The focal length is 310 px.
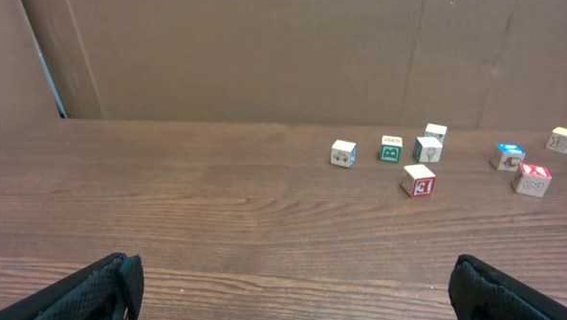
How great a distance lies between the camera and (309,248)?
0.330 metres

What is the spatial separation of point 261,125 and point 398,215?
0.334m

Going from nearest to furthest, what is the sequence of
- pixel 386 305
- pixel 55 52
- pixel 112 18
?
pixel 386 305
pixel 112 18
pixel 55 52

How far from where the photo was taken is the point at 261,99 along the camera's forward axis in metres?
0.640

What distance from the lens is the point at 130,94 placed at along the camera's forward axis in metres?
0.685

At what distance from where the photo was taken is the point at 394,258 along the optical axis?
1.037 ft

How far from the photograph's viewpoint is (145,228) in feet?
1.182

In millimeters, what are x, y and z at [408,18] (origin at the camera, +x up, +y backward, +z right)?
(239, -524, 213)

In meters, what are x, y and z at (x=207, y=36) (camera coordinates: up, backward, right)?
(0.235, -0.594, -0.145)

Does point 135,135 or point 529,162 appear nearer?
point 529,162

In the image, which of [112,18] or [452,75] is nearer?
[452,75]

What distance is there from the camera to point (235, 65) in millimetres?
613

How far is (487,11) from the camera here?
0.503 m

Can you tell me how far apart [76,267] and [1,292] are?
0.060 m

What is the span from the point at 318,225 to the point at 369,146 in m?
0.226

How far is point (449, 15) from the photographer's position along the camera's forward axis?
0.513 m

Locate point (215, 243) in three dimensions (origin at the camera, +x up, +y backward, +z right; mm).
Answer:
(-91, -337, -74)

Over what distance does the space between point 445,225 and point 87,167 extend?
51.5cm

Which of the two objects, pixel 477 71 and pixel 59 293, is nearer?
pixel 59 293

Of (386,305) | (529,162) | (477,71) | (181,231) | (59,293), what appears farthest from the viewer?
(477,71)

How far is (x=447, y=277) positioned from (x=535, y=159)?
1.084 feet

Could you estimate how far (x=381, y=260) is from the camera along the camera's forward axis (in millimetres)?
314

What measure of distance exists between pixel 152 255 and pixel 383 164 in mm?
345
